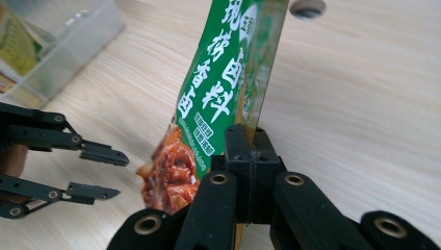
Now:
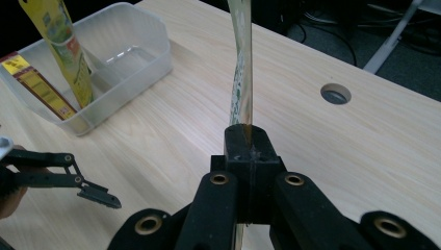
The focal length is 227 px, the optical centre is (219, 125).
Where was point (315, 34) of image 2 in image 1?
out of view
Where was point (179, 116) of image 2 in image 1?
[134, 70]
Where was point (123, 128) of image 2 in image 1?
[78, 95]
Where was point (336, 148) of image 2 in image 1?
[310, 65]
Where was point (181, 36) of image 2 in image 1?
out of view
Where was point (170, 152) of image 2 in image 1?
[126, 108]
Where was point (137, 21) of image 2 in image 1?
out of view
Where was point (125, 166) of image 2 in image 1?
[81, 131]
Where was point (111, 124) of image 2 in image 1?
[66, 93]
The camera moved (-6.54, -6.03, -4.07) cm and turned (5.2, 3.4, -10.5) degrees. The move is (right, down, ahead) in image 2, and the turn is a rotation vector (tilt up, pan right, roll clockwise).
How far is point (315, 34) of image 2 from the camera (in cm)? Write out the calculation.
In image 1: out of view, so can't triangulate
Estimated depth: about 159.2 cm
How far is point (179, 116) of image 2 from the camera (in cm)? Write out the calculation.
In image 1: (134, 70)
Lens distortion: small
With the camera's turn undone = (134, 70) rotated by (-5.2, -3.4, 10.5) degrees = (130, 75)
Shift in x = 130 - 179 = -49 px
Pixels from centre = 130 - 219 = -89 px
Depth = (focal length * move right - pixels from centre * move ahead) / shift = (227 * (-6.54) - (-89) * (-4.07)) / (-49) = (-1484.58 - 362.23) / (-49) = -1846.81 / (-49) = 37.7 cm
